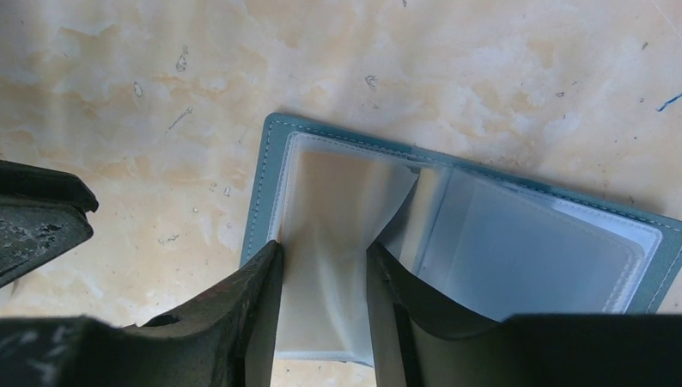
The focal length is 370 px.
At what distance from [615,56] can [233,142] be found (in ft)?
0.48

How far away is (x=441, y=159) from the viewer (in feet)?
0.48

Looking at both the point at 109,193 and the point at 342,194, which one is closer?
the point at 342,194

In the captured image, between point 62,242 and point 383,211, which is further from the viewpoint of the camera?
point 383,211

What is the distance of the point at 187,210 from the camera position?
0.17 metres

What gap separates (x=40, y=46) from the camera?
0.16 metres

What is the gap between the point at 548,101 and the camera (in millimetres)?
135

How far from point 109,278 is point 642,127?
24.3cm

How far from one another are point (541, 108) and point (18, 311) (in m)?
0.28

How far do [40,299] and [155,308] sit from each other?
0.233 ft

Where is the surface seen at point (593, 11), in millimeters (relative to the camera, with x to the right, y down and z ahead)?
(86, -62, 126)

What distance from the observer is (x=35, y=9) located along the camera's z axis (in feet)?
0.52

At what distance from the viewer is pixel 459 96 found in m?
0.14

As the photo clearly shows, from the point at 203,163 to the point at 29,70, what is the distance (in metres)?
0.09

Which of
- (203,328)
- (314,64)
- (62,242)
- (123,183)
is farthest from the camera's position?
(123,183)

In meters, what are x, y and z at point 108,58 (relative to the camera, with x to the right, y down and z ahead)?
(-0.100, -0.058, 0.158)

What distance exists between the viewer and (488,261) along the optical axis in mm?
149

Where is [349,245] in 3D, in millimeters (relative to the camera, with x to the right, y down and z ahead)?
(3, 21, 153)

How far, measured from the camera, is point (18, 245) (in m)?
0.10

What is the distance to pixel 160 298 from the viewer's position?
186mm

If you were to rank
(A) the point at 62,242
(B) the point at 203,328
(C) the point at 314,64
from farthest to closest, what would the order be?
(C) the point at 314,64
(A) the point at 62,242
(B) the point at 203,328

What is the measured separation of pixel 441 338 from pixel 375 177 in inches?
4.01

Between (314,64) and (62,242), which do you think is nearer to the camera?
(62,242)
